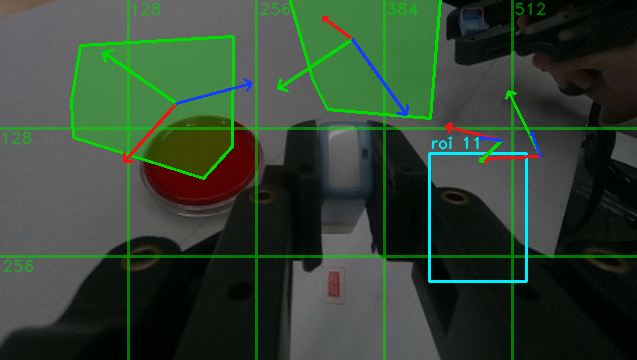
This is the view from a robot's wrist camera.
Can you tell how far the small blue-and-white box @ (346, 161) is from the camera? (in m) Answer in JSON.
{"estimate_m": 0.102}
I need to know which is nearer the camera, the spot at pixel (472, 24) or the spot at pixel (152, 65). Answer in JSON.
{"estimate": "spot at pixel (472, 24)"}
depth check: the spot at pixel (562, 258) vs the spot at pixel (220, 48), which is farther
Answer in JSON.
{"estimate": "spot at pixel (220, 48)"}
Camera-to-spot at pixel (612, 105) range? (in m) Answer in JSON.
{"estimate_m": 0.275}
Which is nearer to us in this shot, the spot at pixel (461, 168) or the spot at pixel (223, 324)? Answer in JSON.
{"estimate": "spot at pixel (223, 324)"}
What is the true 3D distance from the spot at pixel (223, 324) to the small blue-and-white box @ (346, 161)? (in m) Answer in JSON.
{"estimate_m": 0.065}
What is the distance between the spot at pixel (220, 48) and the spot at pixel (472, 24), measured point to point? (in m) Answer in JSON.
{"estimate_m": 0.223}
